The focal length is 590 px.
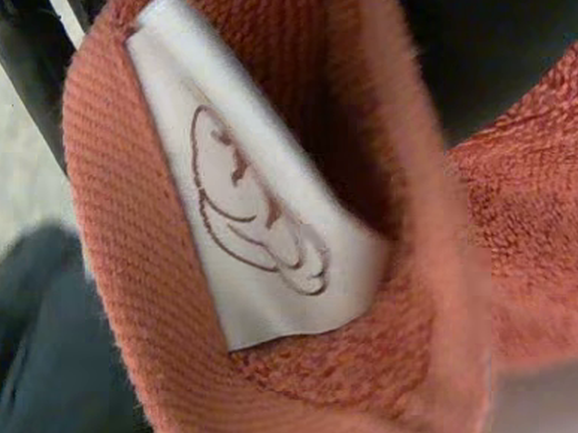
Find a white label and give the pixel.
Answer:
(253, 221)

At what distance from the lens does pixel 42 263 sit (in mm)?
263

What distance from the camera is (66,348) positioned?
0.692 feet

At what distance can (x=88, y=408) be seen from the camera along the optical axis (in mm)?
210

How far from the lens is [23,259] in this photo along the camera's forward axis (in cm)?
26.4

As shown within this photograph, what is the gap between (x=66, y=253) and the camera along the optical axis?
0.269 m

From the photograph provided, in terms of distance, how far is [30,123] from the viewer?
585mm
